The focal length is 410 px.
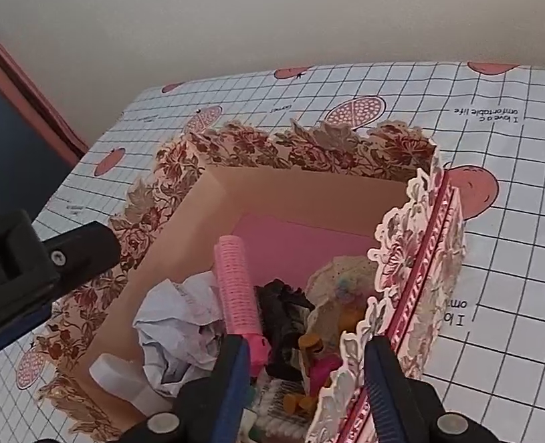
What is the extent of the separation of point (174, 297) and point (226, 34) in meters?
0.565

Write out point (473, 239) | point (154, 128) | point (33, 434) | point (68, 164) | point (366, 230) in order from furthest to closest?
1. point (68, 164)
2. point (154, 128)
3. point (33, 434)
4. point (366, 230)
5. point (473, 239)

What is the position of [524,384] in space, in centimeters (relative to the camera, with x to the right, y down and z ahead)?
(15.6, 10.1, 20.7)

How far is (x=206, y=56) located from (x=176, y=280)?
560 millimetres

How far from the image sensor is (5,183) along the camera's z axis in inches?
51.66

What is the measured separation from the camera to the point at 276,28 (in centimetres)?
62.3

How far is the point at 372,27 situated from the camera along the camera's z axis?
0.526m

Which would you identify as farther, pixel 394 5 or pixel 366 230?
pixel 394 5

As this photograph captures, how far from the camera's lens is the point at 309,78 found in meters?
0.546

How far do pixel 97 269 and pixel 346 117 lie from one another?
374 mm

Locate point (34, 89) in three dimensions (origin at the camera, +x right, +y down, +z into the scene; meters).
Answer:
(-0.954, -0.531, 1.381)

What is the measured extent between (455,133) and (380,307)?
258 millimetres

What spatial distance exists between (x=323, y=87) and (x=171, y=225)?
28.8 cm

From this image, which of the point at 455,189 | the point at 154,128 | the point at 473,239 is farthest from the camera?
the point at 154,128

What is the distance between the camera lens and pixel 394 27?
0.508m

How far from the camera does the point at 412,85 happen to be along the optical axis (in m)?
0.438

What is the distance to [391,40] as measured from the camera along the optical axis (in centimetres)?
52.8

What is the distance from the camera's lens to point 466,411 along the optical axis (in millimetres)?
215

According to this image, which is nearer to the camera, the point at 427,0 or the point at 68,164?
the point at 427,0

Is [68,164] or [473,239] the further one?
[68,164]

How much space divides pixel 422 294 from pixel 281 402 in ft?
0.365

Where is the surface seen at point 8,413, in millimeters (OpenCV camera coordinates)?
(-353, 245, 414)

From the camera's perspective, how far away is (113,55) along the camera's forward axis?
939mm
